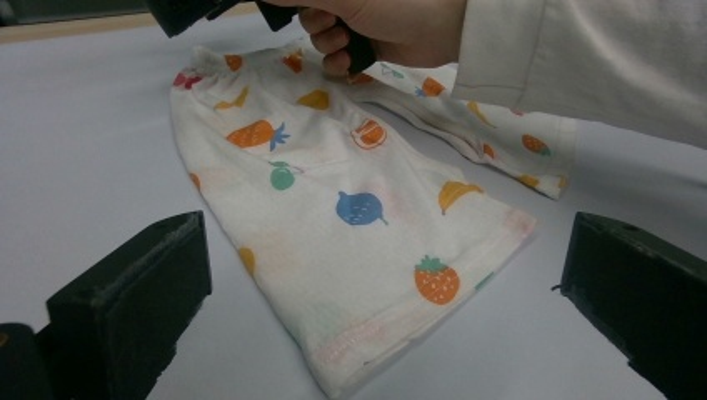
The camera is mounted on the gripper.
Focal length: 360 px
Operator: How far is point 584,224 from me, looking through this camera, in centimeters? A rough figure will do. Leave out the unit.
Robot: 8
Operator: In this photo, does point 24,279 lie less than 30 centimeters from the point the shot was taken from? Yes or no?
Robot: Yes.
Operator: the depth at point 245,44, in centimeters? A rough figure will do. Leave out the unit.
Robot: 36
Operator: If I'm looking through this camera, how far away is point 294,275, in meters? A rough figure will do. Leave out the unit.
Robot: 0.17
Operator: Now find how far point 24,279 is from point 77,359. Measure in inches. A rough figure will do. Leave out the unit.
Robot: 6
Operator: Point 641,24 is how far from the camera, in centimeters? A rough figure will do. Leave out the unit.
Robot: 20
